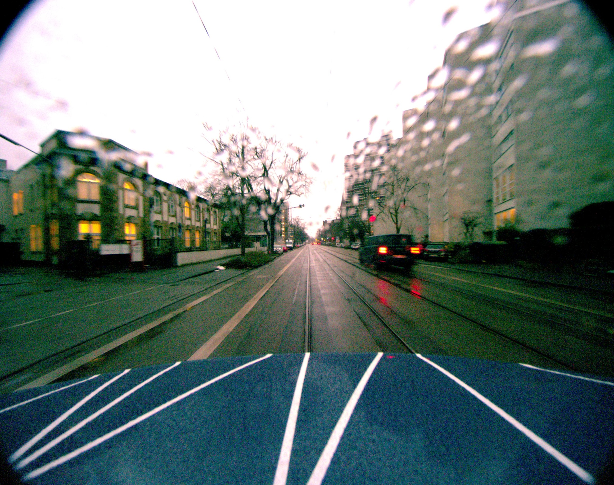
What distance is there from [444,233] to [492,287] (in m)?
26.7

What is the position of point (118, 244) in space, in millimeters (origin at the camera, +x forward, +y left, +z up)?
(13957, 12290, 13)

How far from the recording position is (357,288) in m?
7.92

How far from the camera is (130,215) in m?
18.1

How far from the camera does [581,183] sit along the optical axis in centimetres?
1619

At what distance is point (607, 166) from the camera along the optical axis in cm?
1559

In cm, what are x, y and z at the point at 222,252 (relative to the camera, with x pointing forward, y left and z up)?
(2187, 873, -80)

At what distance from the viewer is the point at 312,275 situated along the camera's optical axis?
11.2 m

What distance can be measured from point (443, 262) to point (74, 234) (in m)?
27.3

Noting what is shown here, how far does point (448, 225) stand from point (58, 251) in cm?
3873

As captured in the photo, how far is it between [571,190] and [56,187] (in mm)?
39289

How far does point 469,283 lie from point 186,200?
28.6 metres

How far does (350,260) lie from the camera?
19.7m

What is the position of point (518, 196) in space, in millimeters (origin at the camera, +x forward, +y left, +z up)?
(17820, -17418, 3997)

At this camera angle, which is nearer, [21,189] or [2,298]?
[2,298]

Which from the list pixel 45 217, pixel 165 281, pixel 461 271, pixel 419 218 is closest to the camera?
pixel 165 281

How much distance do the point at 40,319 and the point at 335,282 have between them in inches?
336

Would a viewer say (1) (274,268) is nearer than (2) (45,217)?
Yes

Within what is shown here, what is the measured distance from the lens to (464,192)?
25287mm

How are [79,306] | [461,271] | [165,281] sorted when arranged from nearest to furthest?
[79,306] → [165,281] → [461,271]

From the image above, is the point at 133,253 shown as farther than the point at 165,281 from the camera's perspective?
Yes

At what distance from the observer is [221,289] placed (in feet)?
28.4

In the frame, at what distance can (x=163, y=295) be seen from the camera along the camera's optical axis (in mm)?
7648
